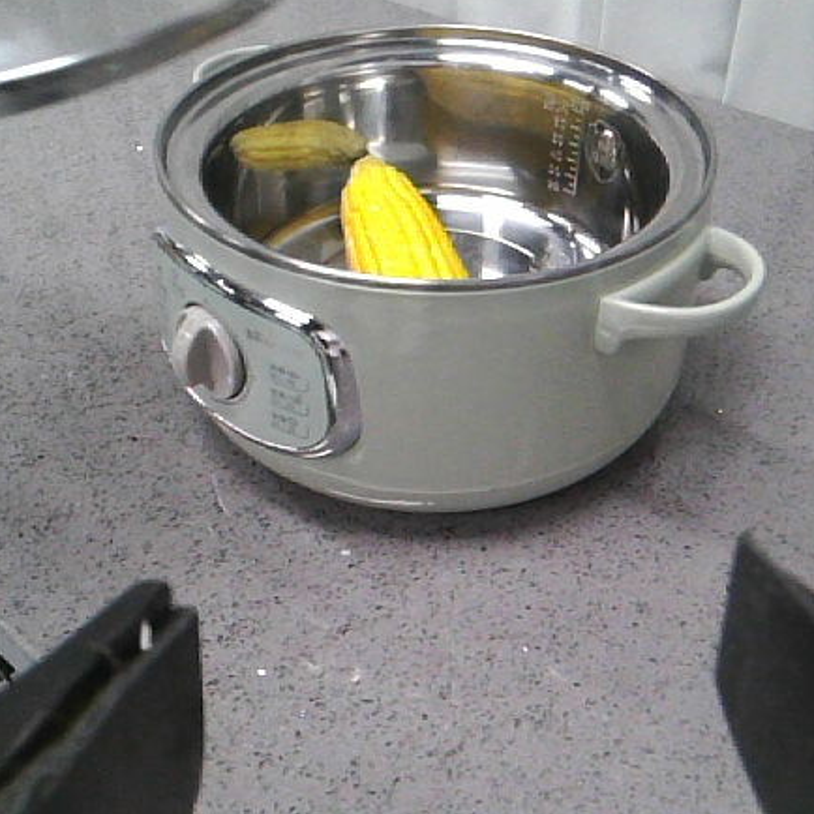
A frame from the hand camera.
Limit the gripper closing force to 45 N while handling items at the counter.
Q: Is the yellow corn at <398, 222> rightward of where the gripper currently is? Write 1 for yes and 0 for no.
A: 0
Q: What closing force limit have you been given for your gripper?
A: 45 N
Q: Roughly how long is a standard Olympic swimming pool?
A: 50 metres
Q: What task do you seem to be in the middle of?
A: Putting food in a pot, or taking it out
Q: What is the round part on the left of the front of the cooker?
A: It is a control knob for the cooker.
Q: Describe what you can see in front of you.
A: An open, pale green electric cooker with a shiny metal interior sits on a speckled grey countertop, with a yellow ear of corn inside it. The cooker has a control dial on its front and a handle on the right. Two dark gripper fingers show at the bottom corners, and part of a metal-rimmed object is visible at the top left.
